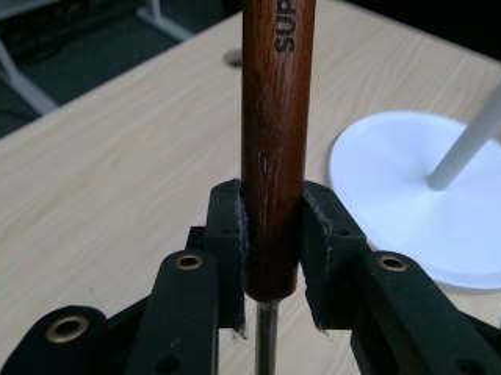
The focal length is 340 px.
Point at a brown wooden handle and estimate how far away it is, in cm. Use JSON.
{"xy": [277, 21], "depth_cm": 8.0}
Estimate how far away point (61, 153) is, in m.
0.336
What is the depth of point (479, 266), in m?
0.277
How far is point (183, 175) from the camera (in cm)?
32.7
